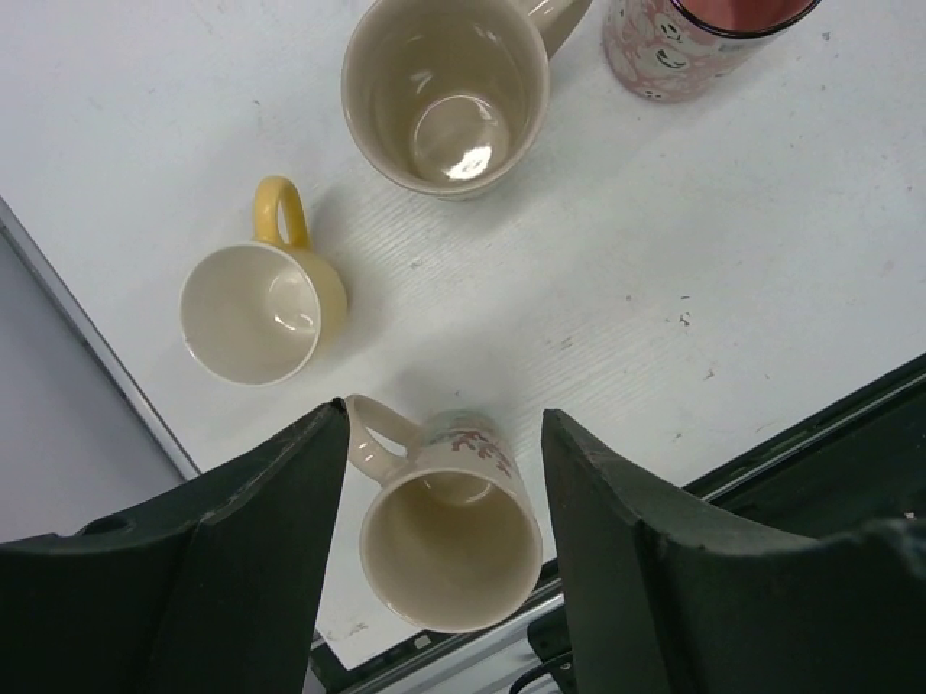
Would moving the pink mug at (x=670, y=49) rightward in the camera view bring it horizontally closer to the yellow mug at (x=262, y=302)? no
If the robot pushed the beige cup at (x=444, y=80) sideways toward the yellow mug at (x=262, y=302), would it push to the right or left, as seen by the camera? left
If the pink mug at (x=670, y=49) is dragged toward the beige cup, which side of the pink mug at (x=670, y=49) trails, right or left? right
